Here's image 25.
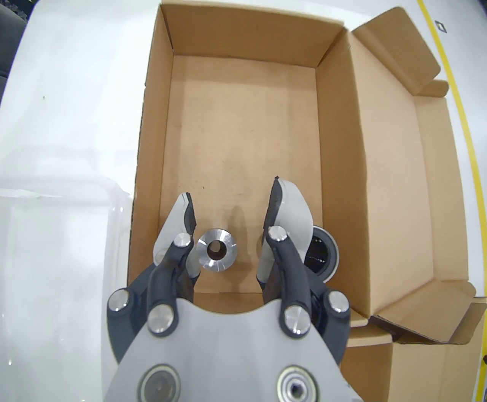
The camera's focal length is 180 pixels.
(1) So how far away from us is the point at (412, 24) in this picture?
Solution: 18 centimetres
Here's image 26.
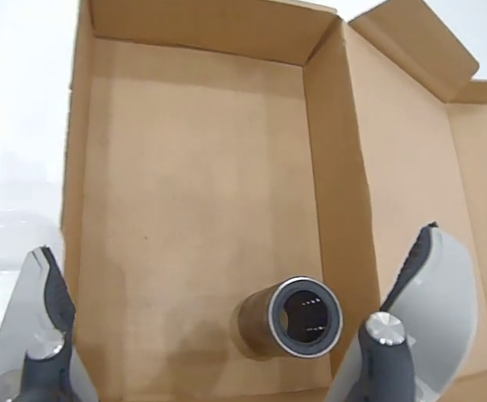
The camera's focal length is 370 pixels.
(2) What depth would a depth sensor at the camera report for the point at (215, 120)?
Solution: 34 centimetres
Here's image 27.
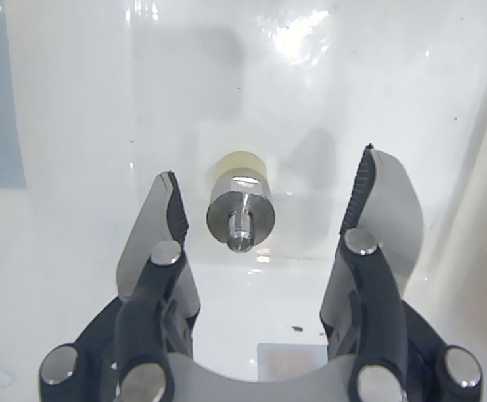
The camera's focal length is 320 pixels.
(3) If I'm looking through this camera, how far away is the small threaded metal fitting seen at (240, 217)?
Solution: 11 centimetres
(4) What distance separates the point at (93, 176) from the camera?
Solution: 16 centimetres
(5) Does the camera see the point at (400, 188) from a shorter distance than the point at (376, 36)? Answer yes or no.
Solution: Yes
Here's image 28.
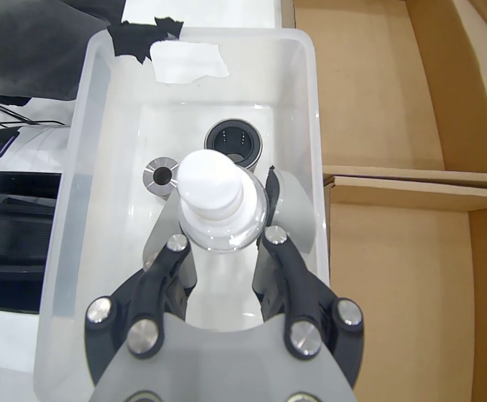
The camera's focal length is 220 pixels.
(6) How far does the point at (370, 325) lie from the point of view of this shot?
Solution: 24 centimetres
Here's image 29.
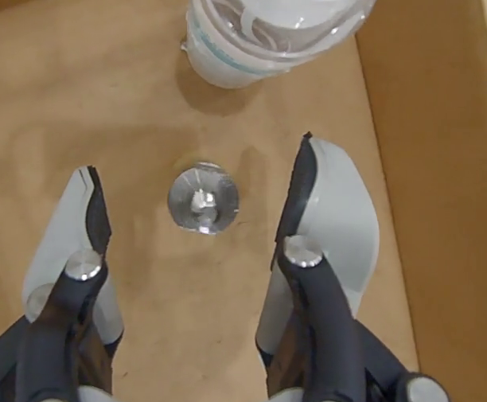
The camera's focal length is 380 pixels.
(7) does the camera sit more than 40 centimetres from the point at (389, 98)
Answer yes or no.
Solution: No
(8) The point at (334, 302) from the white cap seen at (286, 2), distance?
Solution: 6 centimetres
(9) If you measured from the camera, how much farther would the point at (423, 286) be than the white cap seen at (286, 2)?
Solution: 13 centimetres
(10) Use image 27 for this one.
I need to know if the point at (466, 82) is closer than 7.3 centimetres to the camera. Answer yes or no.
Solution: No
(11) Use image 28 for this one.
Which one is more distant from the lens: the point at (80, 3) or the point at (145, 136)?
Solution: The point at (80, 3)
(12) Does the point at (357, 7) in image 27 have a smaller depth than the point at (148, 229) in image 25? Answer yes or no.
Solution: Yes
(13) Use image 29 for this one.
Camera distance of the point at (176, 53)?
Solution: 16 centimetres
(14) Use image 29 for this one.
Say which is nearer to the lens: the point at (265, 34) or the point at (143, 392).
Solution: The point at (265, 34)
